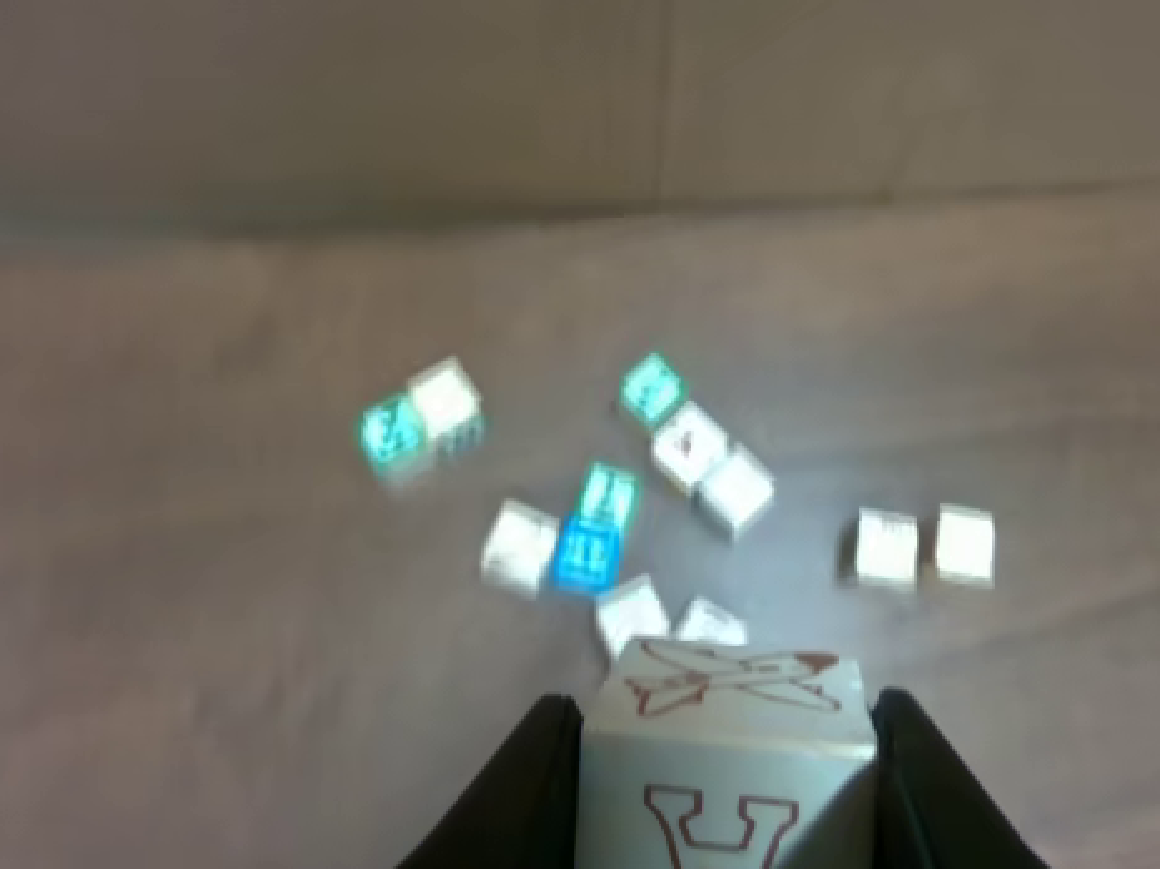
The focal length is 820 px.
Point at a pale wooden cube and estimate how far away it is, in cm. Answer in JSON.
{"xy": [885, 529], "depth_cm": 42.0}
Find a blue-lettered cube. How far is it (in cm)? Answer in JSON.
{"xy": [590, 539], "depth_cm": 40.5}
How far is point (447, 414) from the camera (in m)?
0.418
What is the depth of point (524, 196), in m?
0.482
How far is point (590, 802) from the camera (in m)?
0.082
